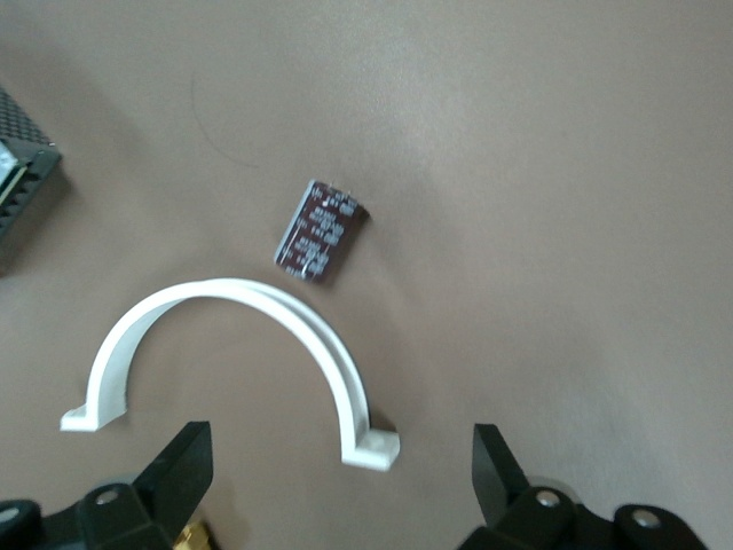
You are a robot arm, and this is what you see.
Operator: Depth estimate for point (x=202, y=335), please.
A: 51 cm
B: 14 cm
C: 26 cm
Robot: C
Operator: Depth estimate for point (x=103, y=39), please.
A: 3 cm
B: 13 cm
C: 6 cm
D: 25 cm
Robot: D
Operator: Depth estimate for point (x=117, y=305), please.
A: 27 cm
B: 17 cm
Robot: A
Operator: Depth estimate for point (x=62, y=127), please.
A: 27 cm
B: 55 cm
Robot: A
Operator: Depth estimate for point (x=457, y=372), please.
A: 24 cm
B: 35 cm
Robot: A
